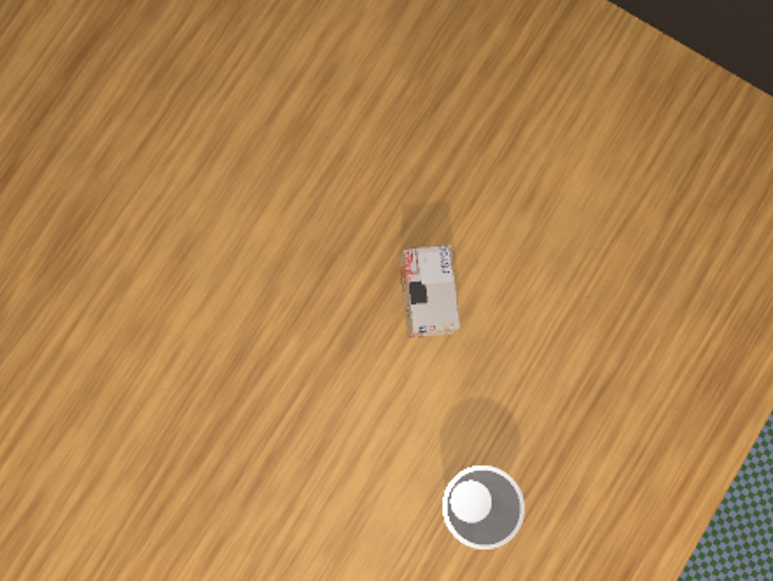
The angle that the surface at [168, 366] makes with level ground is 0 deg.
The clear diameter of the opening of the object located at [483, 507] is 6.5 cm.
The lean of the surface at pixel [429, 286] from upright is 90 deg.
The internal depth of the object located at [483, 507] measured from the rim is 6.7 cm.
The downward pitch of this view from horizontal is 81 deg.
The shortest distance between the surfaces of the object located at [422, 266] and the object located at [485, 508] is 12.6 cm.
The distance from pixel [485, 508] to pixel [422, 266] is 23.7 cm.
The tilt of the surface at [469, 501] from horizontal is 0 deg.
